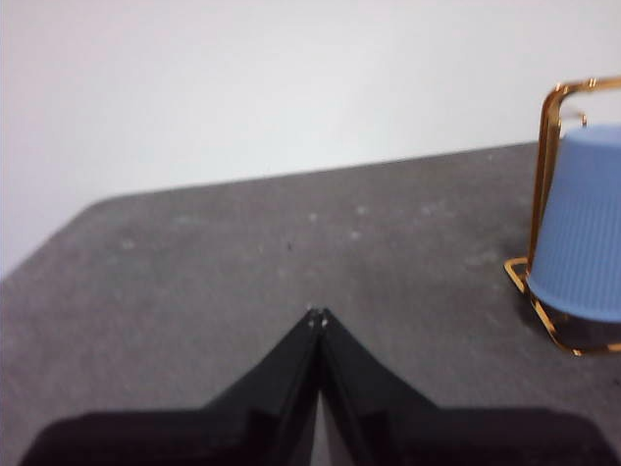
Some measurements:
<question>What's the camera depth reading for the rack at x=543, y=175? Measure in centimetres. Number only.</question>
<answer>31.9</answer>
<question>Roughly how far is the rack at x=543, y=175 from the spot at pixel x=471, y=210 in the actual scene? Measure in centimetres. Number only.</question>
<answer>21.7</answer>
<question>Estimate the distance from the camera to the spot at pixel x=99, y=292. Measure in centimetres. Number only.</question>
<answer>47.0</answer>
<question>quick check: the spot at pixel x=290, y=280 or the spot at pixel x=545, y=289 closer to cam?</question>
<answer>spot at pixel x=545, y=289</answer>
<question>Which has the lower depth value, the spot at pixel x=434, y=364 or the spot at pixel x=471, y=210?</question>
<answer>spot at pixel x=434, y=364</answer>
